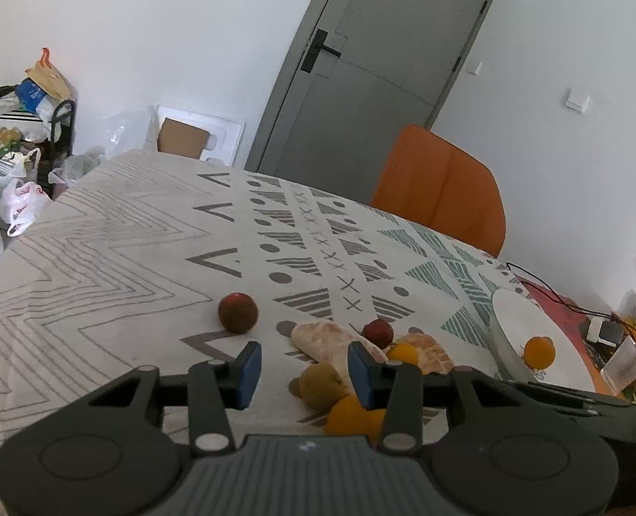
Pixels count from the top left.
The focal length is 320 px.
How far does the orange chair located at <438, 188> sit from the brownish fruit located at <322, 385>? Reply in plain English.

About 0.763 meters.

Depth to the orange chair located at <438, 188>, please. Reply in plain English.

Somewhere near 0.808 meters.

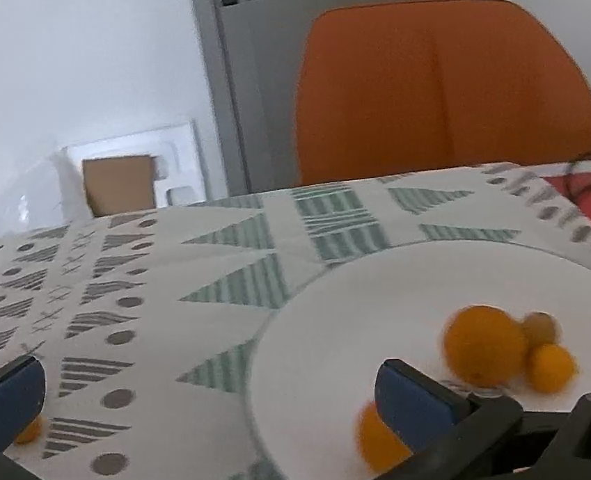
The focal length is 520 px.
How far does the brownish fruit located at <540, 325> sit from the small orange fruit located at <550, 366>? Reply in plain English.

About 0.027 meters.

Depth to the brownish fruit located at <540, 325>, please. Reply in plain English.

Somewhere near 0.246 meters.

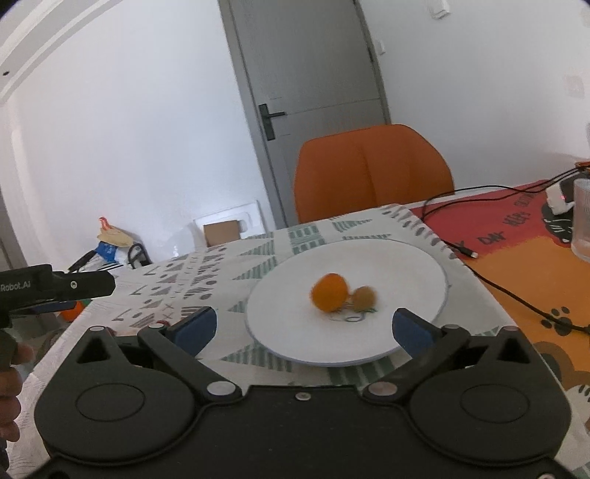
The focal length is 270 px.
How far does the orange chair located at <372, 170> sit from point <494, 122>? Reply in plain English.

About 0.485 meters.

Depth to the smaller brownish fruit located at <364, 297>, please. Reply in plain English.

Somewhere near 0.281 meters.

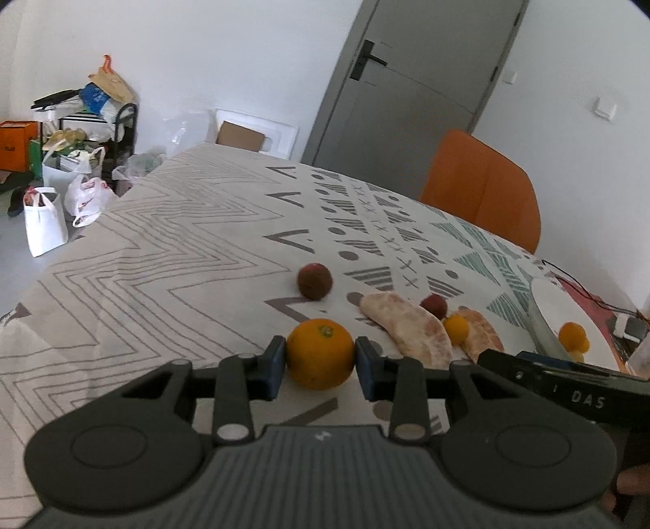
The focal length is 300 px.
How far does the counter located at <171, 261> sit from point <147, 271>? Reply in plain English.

About 0.021 meters.

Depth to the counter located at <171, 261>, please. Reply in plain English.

Somewhere near 0.195 meters.

